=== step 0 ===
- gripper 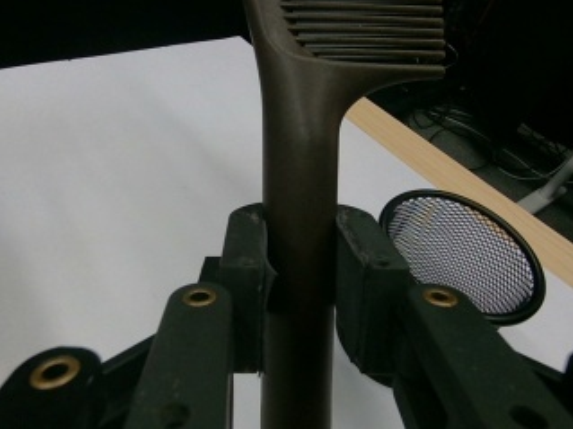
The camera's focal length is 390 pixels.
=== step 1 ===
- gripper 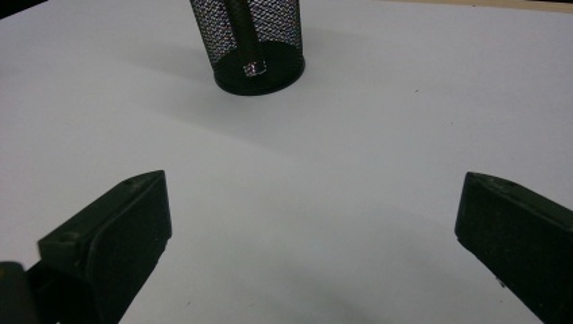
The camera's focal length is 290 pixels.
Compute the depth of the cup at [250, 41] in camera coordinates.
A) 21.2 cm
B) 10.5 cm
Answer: A
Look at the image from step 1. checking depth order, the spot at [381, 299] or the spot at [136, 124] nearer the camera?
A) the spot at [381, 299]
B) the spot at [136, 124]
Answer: A
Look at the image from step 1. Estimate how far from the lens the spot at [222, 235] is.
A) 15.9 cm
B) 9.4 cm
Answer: A
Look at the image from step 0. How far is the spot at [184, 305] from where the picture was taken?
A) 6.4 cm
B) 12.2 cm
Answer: A
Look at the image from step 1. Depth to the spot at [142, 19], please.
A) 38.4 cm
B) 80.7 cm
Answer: A
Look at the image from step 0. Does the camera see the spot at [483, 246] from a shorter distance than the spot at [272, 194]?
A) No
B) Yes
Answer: A
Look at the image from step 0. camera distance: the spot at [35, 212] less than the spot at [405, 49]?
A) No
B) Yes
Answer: A
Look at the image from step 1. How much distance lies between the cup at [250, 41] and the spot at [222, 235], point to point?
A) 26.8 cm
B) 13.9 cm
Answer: B
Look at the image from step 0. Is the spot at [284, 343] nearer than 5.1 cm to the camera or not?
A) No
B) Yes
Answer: A
